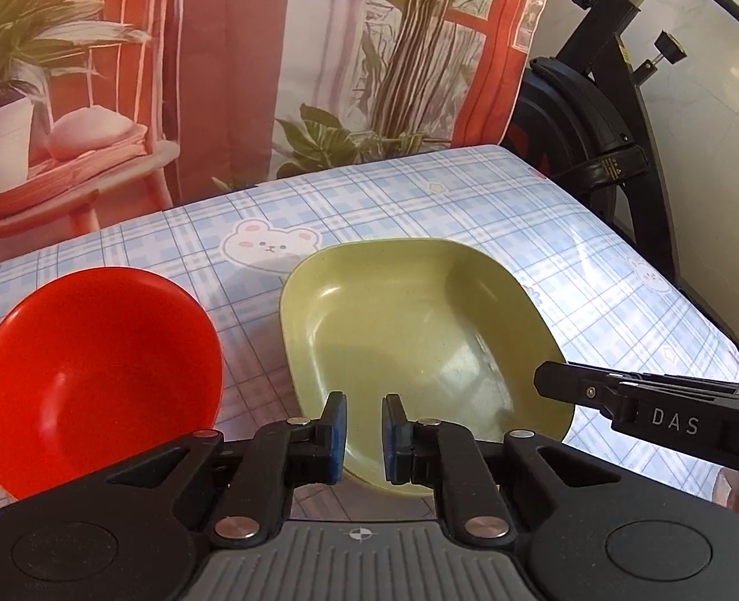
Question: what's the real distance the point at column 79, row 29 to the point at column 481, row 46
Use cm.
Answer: ~48.1 cm

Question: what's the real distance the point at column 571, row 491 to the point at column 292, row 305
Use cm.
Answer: ~17.1 cm

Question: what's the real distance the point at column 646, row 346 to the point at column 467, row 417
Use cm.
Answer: ~20.0 cm

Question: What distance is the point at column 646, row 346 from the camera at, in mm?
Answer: ~284 mm

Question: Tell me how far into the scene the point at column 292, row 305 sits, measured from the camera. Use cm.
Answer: ~21.4 cm

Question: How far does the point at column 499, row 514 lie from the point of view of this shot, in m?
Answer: ~0.061 m

